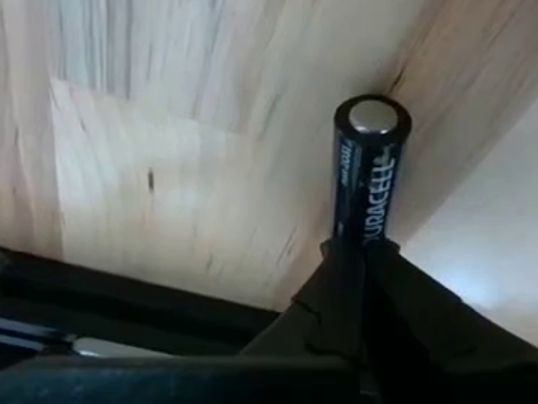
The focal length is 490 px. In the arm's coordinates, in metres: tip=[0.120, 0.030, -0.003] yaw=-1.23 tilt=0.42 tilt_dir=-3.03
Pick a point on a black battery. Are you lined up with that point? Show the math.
Black battery: pixel (368, 181)
Going straight down, the gripper lands at: (363, 220)
Error right in the image ~ 0.000 m
Error up in the image ~ 0.029 m
Image right, in the arm's axes = (cos(yaw), sin(yaw)) = (cos(-1.23), sin(-1.23)) = (0.334, -0.942)
Image up, in the arm's axes = (-sin(yaw), cos(yaw)) = (0.942, 0.334)
Move = error right * image right + error up * image up = 0.000 * (0.334, -0.942) + 0.029 * (0.942, 0.334) = (0.027, 0.010) m
New position = tip + move = (0.120, 0.030) + (0.027, 0.010) = (0.147, 0.040) m
Distance to move = sqrt(0.027**2 + 0.010**2) = 0.029 m
Lined up (within 0.02 m)? 0.029 >= 0.02, so no
